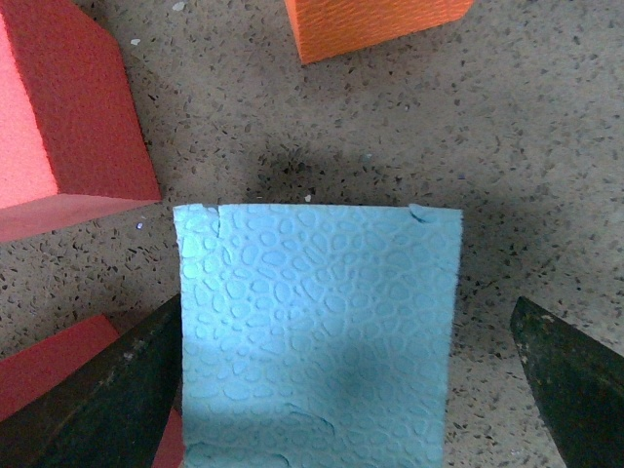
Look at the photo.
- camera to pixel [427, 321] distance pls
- Maybe 8.0 centimetres.
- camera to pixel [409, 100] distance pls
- Maybe 13.7 centimetres.
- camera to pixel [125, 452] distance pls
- Maybe 7.3 centimetres.
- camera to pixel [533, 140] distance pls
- Maybe 13.9 centimetres.
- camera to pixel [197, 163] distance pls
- Maybe 13.8 centimetres.
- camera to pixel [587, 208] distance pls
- Maybe 14.0 centimetres.
